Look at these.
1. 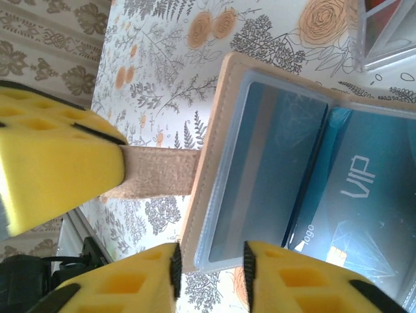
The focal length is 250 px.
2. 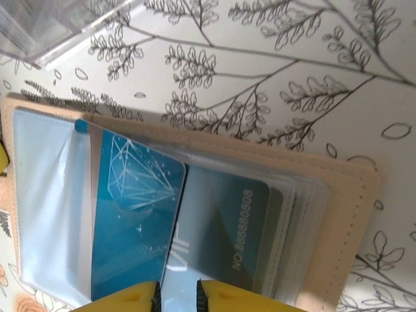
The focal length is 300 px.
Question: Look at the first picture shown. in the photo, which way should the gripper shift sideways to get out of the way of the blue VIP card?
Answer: Left.

